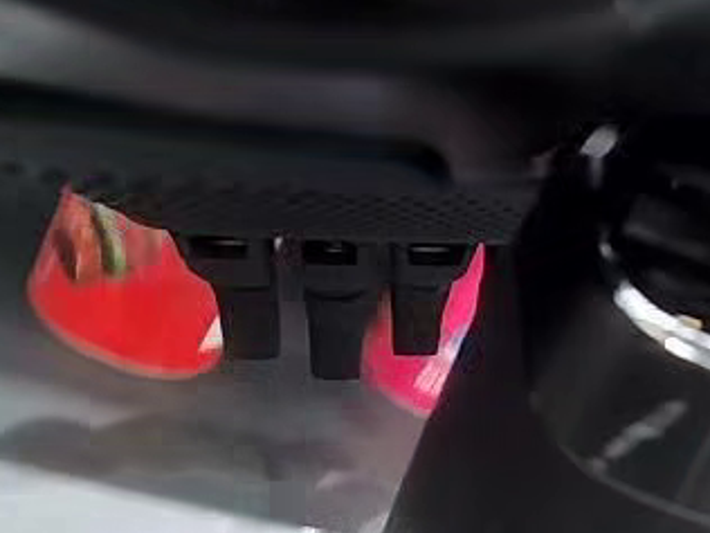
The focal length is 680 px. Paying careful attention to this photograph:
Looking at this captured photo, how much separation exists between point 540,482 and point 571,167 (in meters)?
0.029

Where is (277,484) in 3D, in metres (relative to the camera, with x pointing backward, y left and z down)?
(-0.190, 0.022, 0.062)

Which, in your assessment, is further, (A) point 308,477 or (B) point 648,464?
(A) point 308,477

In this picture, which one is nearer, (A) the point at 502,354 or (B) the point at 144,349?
(A) the point at 502,354

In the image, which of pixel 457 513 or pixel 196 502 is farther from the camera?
pixel 196 502

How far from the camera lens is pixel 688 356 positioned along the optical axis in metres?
0.050

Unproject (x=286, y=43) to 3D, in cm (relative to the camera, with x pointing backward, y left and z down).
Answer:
(-5.3, 0.5, -1.6)

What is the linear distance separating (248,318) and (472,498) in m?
0.084

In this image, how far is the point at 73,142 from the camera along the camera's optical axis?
0.063 meters

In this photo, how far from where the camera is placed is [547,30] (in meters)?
0.050

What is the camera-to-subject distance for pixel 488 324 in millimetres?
66

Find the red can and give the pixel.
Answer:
[117,279]

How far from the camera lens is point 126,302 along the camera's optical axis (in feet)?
0.673

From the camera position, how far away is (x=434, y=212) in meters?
0.082

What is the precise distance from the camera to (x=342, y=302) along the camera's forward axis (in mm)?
140

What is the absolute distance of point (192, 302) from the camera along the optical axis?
208mm

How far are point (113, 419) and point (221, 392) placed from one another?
0.131 ft

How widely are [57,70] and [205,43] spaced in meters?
0.012
